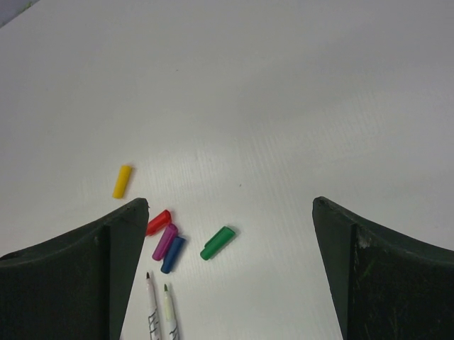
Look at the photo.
how far sideways is the green cap near [225, 234] from the tool tip
(Unit: mm) left 4
Left of the end effector or right of it, where's the red cap near [163, 219]? left
How much approach distance remains between the fingertips and the purple cap near [171, 231] (mm)? Digits only. 55
How far ahead of your fingertips is the red cap near [163, 219], counting only the way the gripper faces (mm)? Digits only. 69
Which way, and how far, should the hand shift sideways to be centered on the purple cap near [171, 231] (mm)? left 63
